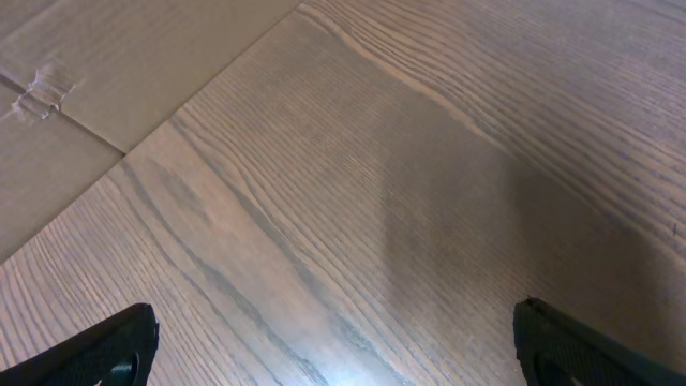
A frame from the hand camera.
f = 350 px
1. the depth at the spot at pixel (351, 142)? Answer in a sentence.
Its depth is about 33 centimeters.
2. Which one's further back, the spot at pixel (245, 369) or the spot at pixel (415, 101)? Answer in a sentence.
The farther one is the spot at pixel (415, 101).
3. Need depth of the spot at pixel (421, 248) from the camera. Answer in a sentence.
Its depth is about 28 centimeters.
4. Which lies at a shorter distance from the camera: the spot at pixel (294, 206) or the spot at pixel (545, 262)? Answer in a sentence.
I'd say the spot at pixel (545, 262).
